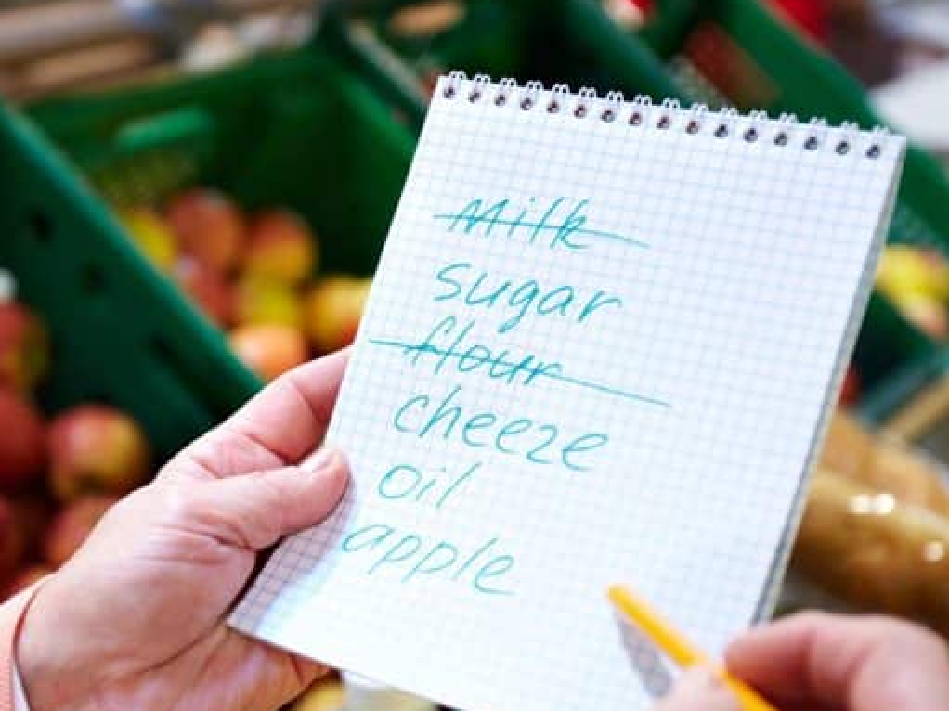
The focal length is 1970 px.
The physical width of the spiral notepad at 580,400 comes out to one hundred fifty millimetres.
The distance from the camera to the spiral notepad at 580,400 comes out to six hundred sixteen millimetres.
